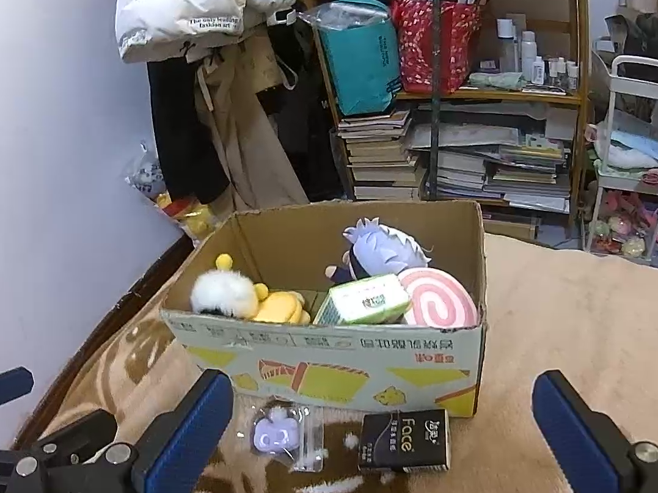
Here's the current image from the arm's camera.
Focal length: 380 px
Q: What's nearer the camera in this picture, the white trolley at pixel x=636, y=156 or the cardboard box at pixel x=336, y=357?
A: That's the cardboard box.
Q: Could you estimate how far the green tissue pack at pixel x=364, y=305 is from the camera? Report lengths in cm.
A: It's 23.1cm away.
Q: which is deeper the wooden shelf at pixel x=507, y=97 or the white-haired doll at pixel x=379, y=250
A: The wooden shelf is more distant.
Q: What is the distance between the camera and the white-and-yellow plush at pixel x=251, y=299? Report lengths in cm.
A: Roughly 31.1cm from the viewpoint.
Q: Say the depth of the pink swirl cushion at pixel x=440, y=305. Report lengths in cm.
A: The depth is 25.8cm.
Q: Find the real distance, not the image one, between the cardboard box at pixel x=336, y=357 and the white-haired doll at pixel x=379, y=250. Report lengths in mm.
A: Close to 102mm.
